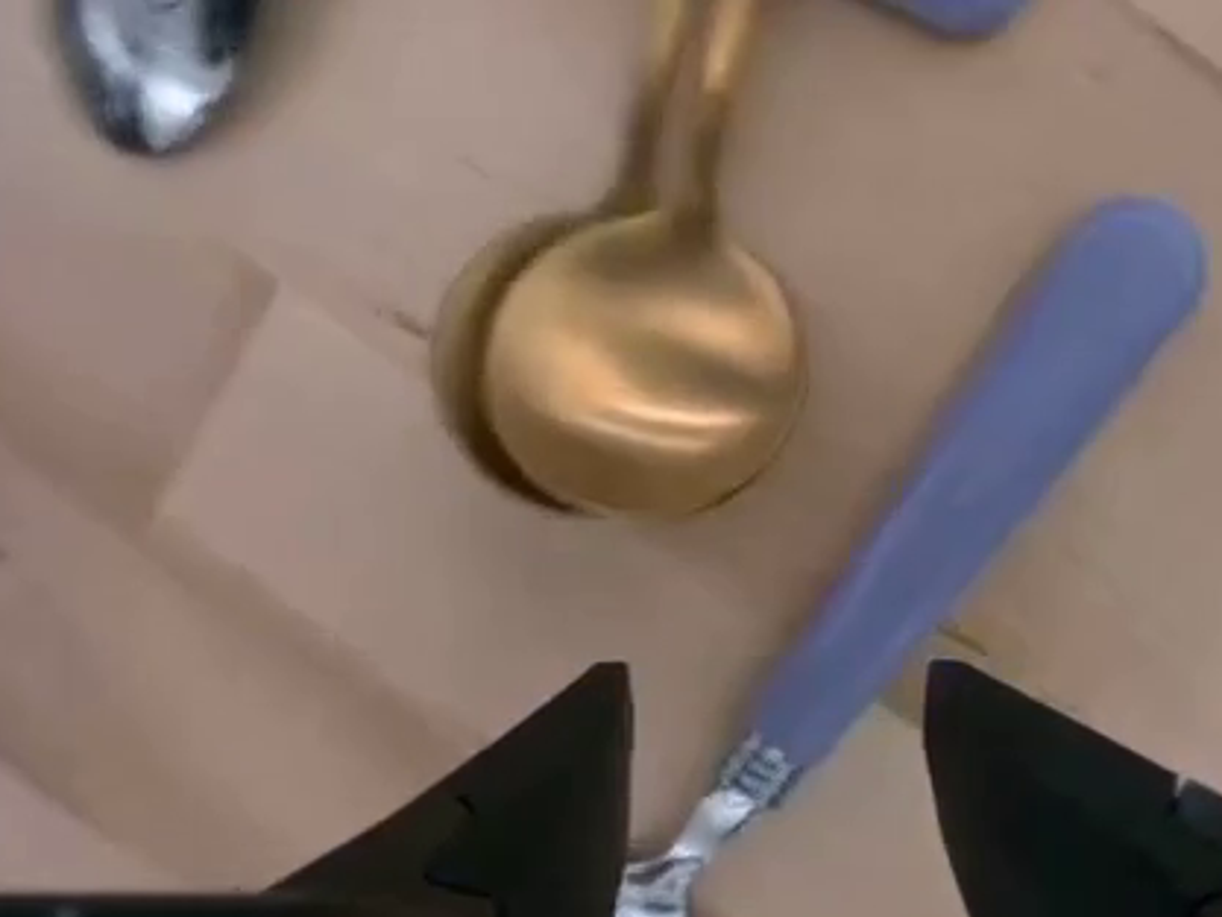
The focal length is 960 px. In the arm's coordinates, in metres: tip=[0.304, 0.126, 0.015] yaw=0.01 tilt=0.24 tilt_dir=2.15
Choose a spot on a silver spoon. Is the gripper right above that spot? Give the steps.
Silver spoon: pixel (153, 48)
Spot straight below the gripper: (802, 639)
Offset right in the image ≈ -0.087 m
Offset up in the image ≈ 0.080 m
Image right, in the arm's axes = (cos(yaw), sin(yaw)) = (cos(0.01), sin(0.01)) = (1.000, 0.010)
Image up, in the arm's axes = (-sin(yaw), cos(yaw)) = (-0.010, 1.000)
Move = offset right × image right + offset up × image up = -0.087 × (1.000, 0.010) + 0.080 × (-0.010, 1.000) = (-0.088, 0.079) m
New position = tip + move = (0.304, 0.126) + (-0.088, 0.079) = (0.216, 0.205) m
Distance to move = √((-0.088)² + 0.079²) = 0.118 m
Lined up (within 0.02 m)? 0.118 ≥ 0.02, so no
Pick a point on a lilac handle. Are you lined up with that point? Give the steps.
Lilac handle: pixel (1115, 294)
Spot straight below the gripper: (802, 639)
Offset right in the image ≈ 0.038 m
Offset up in the image ≈ 0.047 m
Image right, in the arm's axes = (cos(yaw), sin(yaw)) = (cos(0.01), sin(0.01)) = (1.000, 0.010)
Image up, in the arm's axes = (-sin(yaw), cos(yaw)) = (-0.010, 1.000)
Move = offset right × image right + offset up × image up = 0.038 × (1.000, 0.010) + 0.047 × (-0.010, 1.000) = (0.038, 0.047) m
New position = tip + move = (0.304, 0.126) + (0.038, 0.047) = (0.342, 0.173) m
Distance to move = √(0.038² + 0.047²) = 0.060 m
Lined up (within 0.02 m)? 0.060 ≥ 0.02, so no
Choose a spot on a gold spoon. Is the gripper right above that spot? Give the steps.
Gold spoon: pixel (646, 364)
Spot straight below the gripper: (802, 639)
Offset right in the image ≈ -0.018 m
Offset up in the image ≈ 0.037 m
Image right, in the arm's axes = (cos(yaw), sin(yaw)) = (cos(0.01), sin(0.01)) = (1.000, 0.010)
Image up, in the arm's axes = (-sin(yaw), cos(yaw)) = (-0.010, 1.000)
Move = offset right × image right + offset up × image up = -0.018 × (1.000, 0.010) + 0.037 × (-0.010, 1.000) = (-0.018, 0.037) m
New position = tip + move = (0.304, 0.126) + (-0.018, 0.037) = (0.286, 0.163) m
Distance to move = √((-0.018)² + 0.037²) = 0.041 m
Lined up (within 0.02 m)? 0.041 ≥ 0.02, so no
